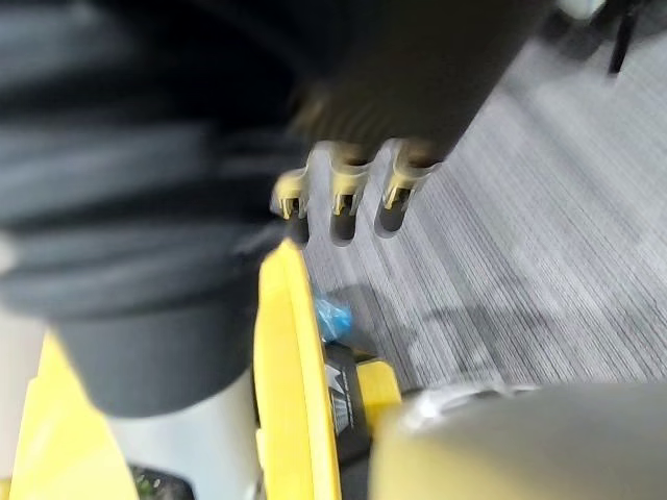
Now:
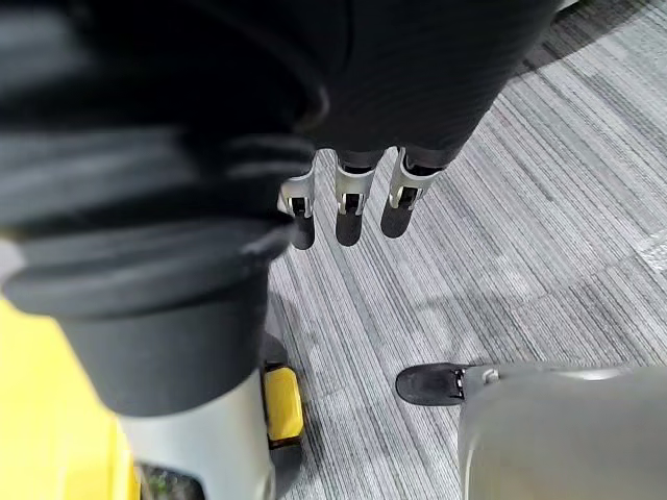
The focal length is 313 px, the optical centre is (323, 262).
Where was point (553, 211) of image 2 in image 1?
out of view
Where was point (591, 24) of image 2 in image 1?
out of view
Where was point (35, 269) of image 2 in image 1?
on the gripper
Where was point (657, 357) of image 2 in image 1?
out of view
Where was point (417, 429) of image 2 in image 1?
hidden
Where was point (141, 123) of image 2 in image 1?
on the gripper
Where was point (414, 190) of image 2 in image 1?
on the gripper
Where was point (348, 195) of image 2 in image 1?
on the gripper
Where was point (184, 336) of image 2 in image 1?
on the gripper
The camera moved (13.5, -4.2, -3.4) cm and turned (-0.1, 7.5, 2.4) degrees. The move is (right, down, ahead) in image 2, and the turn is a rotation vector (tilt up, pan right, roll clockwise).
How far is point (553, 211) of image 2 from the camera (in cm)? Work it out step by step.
Match in image 1: out of view, so can't triangulate
Depth by eye ≈ 57.2 cm
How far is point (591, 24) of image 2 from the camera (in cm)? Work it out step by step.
Match in image 1: out of view, so can't triangulate
Depth by eye ≈ 65.0 cm
